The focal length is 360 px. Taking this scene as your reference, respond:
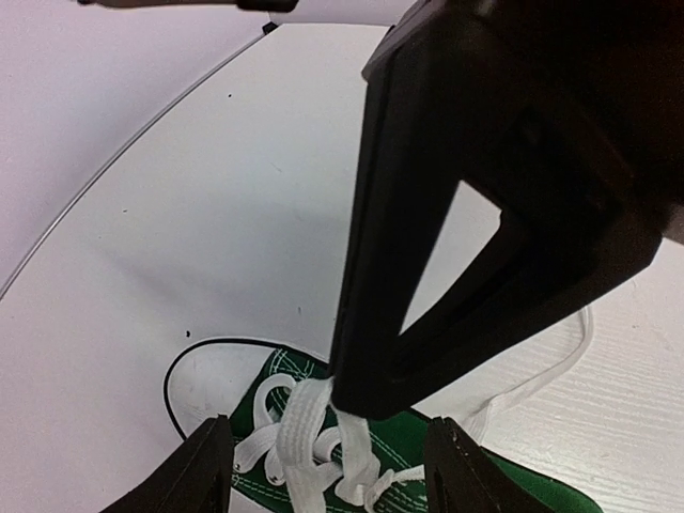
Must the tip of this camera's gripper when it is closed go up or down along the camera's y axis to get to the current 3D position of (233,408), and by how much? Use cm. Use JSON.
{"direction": "down", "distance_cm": 2.7}

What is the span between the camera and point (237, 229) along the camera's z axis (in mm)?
293

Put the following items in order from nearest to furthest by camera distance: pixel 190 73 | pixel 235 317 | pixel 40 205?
pixel 235 317 → pixel 40 205 → pixel 190 73

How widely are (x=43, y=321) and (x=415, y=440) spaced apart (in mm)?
337

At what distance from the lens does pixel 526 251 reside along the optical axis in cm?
7.7

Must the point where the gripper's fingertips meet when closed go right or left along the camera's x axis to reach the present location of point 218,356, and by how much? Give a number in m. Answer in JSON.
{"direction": "left", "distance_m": 0.062}

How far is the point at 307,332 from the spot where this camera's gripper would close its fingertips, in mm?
137

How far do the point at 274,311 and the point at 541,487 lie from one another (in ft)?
0.632

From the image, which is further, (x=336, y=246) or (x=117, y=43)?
(x=117, y=43)

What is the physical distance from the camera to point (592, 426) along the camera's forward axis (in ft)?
0.525

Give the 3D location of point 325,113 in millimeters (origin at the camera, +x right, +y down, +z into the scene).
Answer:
(-8, -147, 375)

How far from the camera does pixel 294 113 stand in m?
0.384

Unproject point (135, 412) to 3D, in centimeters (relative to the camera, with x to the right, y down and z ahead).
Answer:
(-13.7, 11.2, 20.9)

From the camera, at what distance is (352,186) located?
301mm

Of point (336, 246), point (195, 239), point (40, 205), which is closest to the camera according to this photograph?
point (336, 246)

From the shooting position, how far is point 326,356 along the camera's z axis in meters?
0.218

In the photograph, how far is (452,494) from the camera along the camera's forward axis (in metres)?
0.072

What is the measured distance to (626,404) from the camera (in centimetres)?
16.1

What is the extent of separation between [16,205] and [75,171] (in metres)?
0.094

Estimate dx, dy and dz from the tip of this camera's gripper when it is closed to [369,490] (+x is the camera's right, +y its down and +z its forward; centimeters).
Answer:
(1.3, 3.8, 2.2)

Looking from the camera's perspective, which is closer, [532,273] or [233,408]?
[532,273]

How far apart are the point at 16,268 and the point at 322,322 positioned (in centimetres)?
38.6

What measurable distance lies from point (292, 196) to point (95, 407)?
23.5 centimetres

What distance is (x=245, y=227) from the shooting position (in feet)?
0.959

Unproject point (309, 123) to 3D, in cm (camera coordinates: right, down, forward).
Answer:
(-2.5, -13.3, 36.8)

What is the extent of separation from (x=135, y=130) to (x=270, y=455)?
19.27 inches

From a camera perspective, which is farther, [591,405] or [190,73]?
[190,73]
